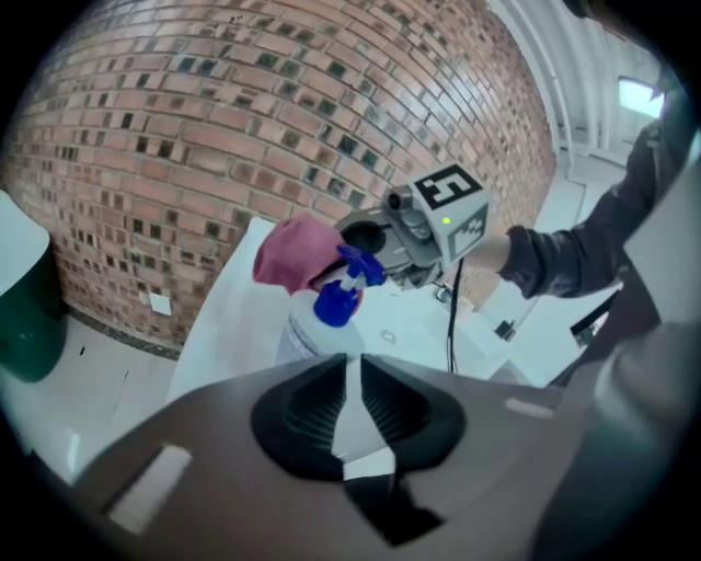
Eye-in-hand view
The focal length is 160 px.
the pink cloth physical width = 0.058m.
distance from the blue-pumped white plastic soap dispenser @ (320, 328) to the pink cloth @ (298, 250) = 0.068m.
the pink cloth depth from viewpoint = 0.138m.
